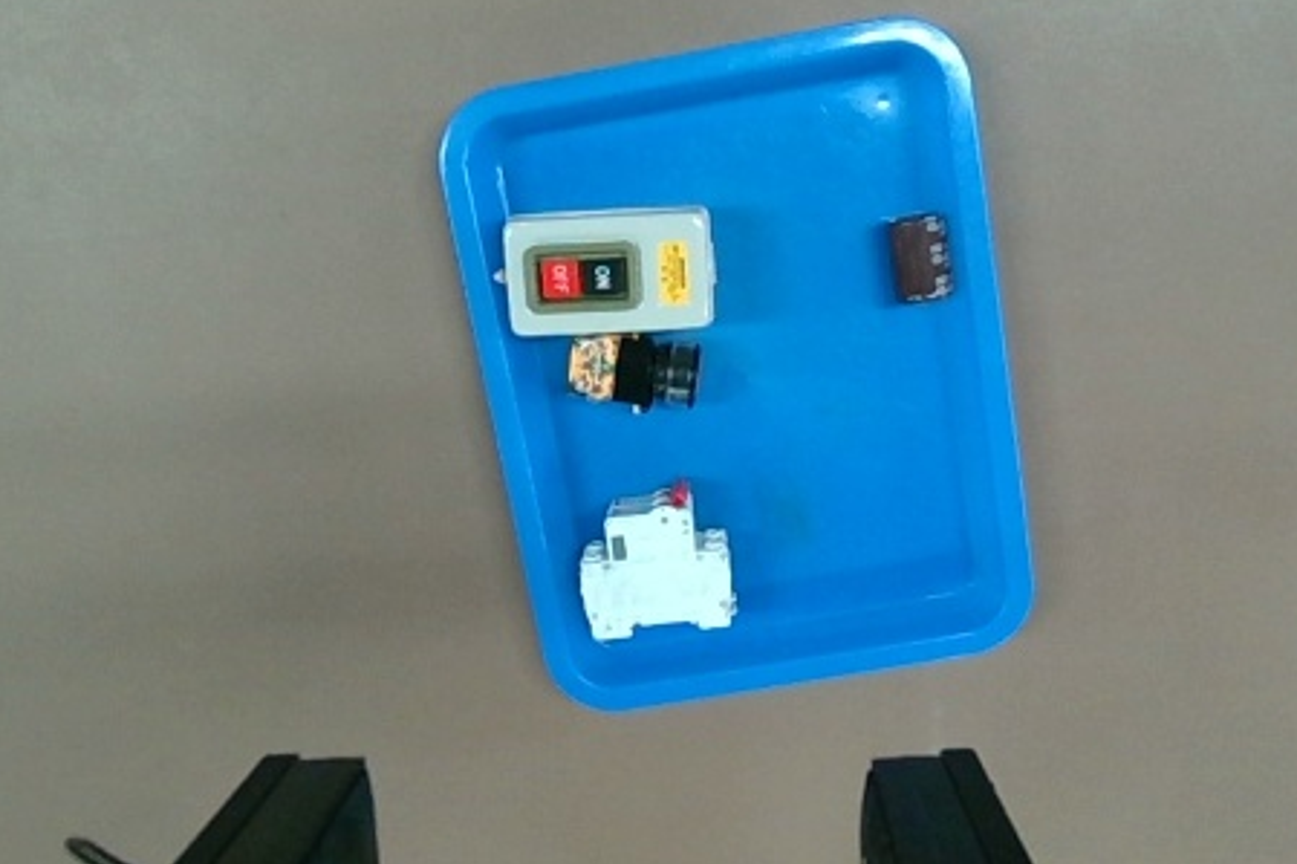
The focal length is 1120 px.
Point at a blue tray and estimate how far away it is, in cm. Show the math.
Pixel: (844, 443)
Edge pixels: (693, 54), (798, 681)
Span in pixels = √((798 - 693)² + (681 - 54)²) = 636 px
Physical span ≈ 33.0 cm
Depth = focal length × physical span / span in pixels = 1120 × 33.0 / 636 = 58.1 cm
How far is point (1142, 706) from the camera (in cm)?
63.7
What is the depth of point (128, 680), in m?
0.639
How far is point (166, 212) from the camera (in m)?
0.586
